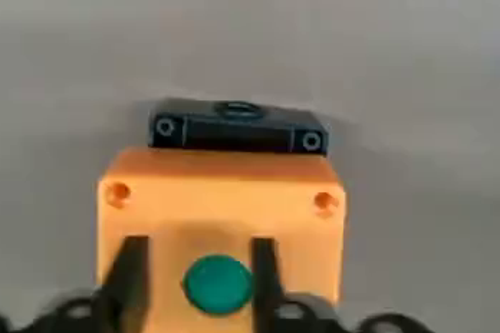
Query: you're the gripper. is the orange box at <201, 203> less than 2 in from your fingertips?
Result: yes
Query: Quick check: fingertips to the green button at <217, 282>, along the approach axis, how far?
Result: 13 mm
